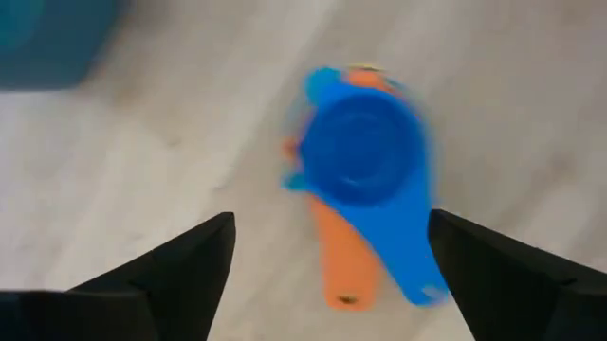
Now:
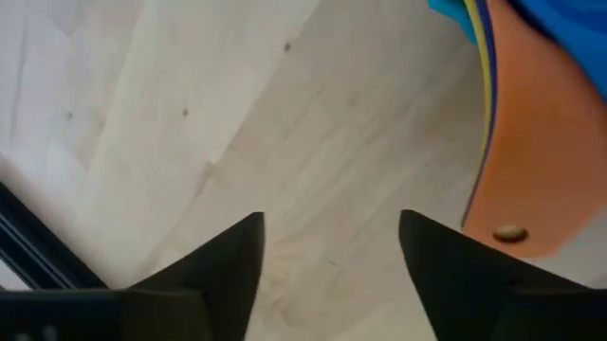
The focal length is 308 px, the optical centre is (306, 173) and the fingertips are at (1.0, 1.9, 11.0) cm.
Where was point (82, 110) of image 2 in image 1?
[41, 241]
